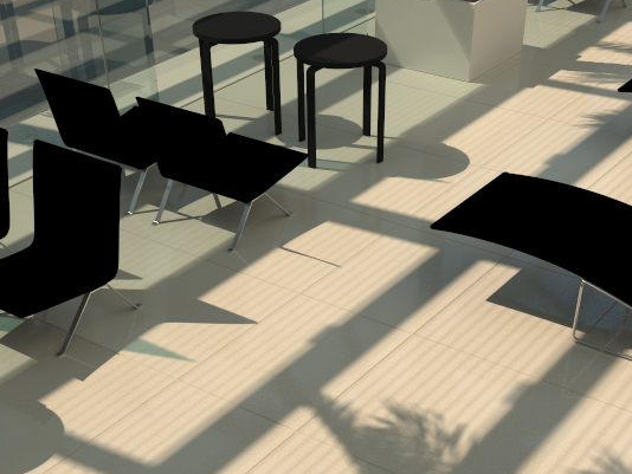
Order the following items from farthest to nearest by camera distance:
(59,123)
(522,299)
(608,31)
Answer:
(608,31)
(59,123)
(522,299)

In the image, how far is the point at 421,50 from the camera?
32.4 ft

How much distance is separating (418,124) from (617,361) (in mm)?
3561

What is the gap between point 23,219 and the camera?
24.5ft

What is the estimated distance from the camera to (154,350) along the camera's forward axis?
5946 millimetres

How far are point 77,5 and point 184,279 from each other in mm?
2531

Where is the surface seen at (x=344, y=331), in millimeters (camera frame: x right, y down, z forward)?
(170, 541, 6095)

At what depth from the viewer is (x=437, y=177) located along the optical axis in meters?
7.96

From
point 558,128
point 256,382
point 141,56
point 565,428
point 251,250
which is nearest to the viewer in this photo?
point 565,428

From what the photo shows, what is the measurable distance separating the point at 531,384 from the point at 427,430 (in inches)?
28.3

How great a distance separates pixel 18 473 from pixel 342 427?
1.65 meters

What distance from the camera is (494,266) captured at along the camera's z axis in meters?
6.77

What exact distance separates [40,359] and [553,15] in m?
7.33

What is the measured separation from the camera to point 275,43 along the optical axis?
8.42m

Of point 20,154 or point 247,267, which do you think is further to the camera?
point 20,154

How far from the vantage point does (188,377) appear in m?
5.70

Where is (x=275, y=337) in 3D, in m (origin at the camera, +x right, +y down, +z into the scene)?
(-0.24, 0.57, 6.05)

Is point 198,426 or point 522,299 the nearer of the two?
point 198,426

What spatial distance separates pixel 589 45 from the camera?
10533 mm

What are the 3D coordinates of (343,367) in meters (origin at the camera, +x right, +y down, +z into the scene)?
(0.16, 0.71, 5.77)

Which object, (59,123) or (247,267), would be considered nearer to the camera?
(247,267)

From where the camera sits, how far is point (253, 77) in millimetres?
9912

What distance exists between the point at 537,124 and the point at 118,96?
3.33 metres
